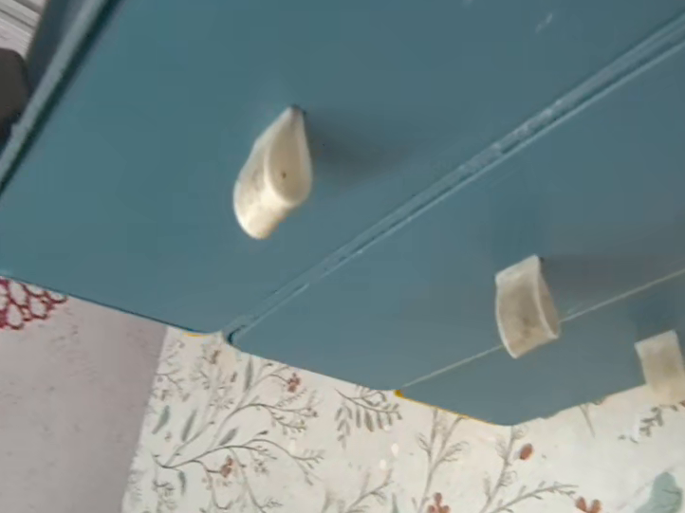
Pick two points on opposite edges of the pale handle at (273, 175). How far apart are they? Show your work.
True size ≈ 1.9 cm
Edges: (235, 215), (307, 142)
Size in pixels = √((307 − 235)² + (215 − 142)²) = 103 px
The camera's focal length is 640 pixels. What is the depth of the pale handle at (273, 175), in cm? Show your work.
Distance from the camera = focal length × true size / size in pixels = 640 × 1.9 / 103 = 11.8 cm
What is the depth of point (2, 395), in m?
0.656
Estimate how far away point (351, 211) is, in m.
0.151
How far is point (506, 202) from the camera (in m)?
0.147
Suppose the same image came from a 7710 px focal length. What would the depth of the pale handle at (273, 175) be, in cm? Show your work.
Distance from the camera = focal length × true size / size in pixels = 7710 × 1.9 / 103 = 142.2 cm
